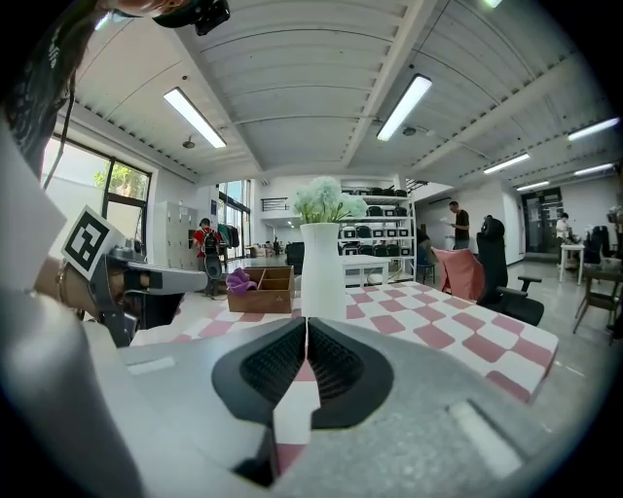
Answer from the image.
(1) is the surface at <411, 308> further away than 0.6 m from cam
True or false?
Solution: False.
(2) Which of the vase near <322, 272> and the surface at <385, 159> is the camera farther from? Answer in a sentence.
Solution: The surface at <385, 159>, it's more distant.
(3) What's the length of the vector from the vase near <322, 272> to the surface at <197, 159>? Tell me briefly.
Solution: About 3.84 m.
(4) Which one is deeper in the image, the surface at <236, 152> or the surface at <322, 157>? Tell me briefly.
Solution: the surface at <322, 157>
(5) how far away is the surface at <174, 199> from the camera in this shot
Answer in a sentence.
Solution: That's 2.58 m.
